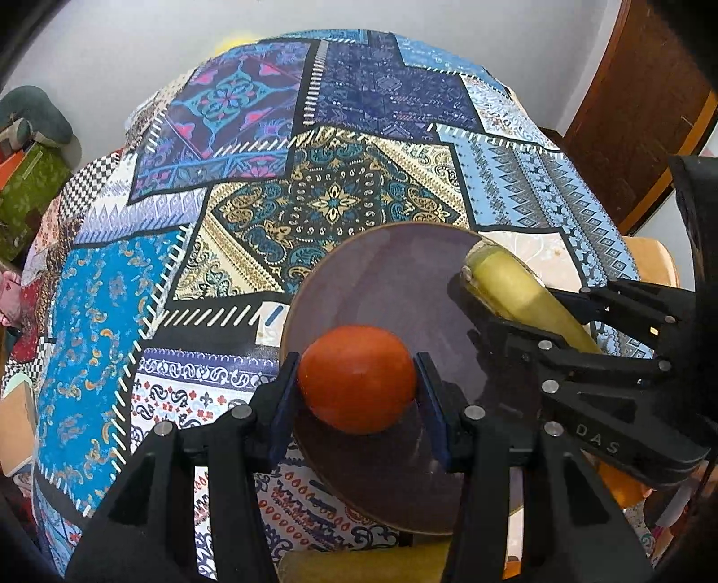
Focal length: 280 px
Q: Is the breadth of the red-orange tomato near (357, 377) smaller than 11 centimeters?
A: Yes.
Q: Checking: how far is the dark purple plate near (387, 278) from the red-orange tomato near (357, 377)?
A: 8.3 centimeters.
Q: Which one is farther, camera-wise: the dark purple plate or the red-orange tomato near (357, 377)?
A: The dark purple plate.
